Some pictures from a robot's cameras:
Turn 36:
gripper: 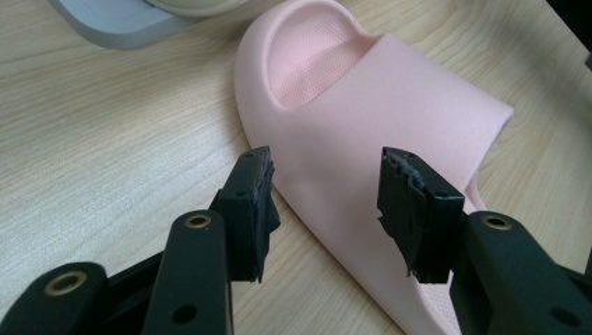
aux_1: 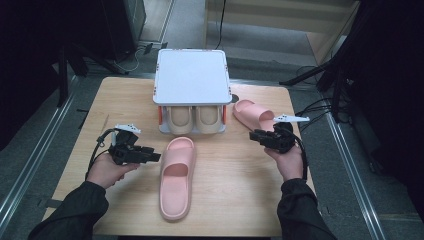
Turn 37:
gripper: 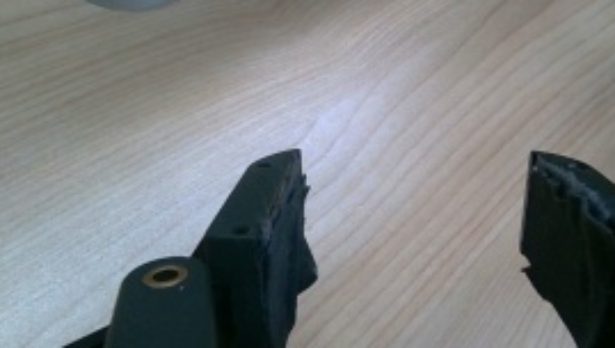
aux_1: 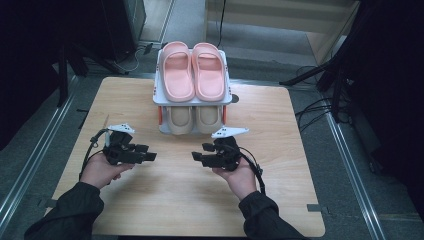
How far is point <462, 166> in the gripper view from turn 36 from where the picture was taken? Looking through the camera, point <462, 166> in the gripper view from turn 36 is about 4.7 in away.
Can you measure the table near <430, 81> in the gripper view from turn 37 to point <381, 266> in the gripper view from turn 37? The estimated distance from point <381, 266> in the gripper view from turn 37 to the table near <430, 81> in the gripper view from turn 37 is 3.4 in.
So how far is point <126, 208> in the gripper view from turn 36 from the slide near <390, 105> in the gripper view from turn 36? A straight line from point <126, 208> in the gripper view from turn 36 to the slide near <390, 105> in the gripper view from turn 36 would be 5.1 in long.
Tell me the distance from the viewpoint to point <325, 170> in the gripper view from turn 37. The distance between the lens and point <325, 170> in the gripper view from turn 37 is 7.1 in.
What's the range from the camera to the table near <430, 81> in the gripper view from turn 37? The table near <430, 81> in the gripper view from turn 37 appears at a camera distance of 8.3 in.
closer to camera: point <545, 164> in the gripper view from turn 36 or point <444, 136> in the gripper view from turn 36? Of point <444, 136> in the gripper view from turn 36 and point <545, 164> in the gripper view from turn 36, the one nearer the lens is point <444, 136> in the gripper view from turn 36.
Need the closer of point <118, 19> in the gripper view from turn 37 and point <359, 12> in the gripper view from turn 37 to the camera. From the camera's viewpoint, the closer of point <118, 19> in the gripper view from turn 37 and point <359, 12> in the gripper view from turn 37 is point <118, 19> in the gripper view from turn 37.
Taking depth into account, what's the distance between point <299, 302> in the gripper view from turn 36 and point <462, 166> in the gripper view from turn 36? In the real scene, point <299, 302> in the gripper view from turn 36 and point <462, 166> in the gripper view from turn 36 are separated by 3.9 in, point to point.
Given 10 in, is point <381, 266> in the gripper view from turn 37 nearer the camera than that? Yes
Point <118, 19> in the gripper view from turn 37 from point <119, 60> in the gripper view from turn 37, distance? The distance of point <118, 19> in the gripper view from turn 37 from point <119, 60> in the gripper view from turn 37 is about 0.7 in.
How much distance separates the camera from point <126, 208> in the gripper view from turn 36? The estimated depth of point <126, 208> in the gripper view from turn 36 from the camera is 5.4 in.
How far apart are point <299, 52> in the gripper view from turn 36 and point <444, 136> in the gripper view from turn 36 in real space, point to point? Going straight from point <299, 52> in the gripper view from turn 36 to point <444, 136> in the gripper view from turn 36 covers 3.7 in.
